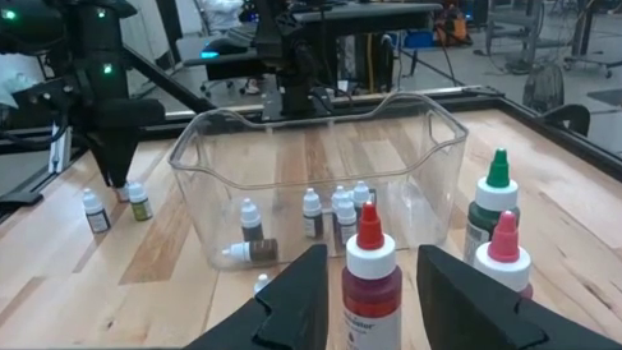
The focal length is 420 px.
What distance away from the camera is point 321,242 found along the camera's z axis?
1.148 ft

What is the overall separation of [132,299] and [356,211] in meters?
0.202

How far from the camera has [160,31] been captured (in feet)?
13.681

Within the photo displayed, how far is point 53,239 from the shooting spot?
0.453m

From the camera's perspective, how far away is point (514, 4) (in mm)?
3488

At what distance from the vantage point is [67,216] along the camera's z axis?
0.500 m

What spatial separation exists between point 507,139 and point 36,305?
601 mm

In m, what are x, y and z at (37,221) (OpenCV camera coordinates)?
(-0.319, 0.055, 0.497)

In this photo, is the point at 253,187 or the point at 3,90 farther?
the point at 3,90

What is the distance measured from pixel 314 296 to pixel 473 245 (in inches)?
9.98

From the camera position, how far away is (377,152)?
43.9cm

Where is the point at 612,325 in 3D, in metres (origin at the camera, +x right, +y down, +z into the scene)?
(0.216, 0.107, 0.279)

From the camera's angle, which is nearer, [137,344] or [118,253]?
[137,344]

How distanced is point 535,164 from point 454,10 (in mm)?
3512

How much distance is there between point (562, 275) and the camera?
329mm

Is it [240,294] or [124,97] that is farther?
[124,97]

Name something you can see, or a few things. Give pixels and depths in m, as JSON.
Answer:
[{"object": "tray", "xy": [190, 148], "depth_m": 0.360}, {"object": "red bottle", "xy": [369, 302], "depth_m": 0.222}]

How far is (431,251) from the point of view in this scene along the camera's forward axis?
3.86 inches
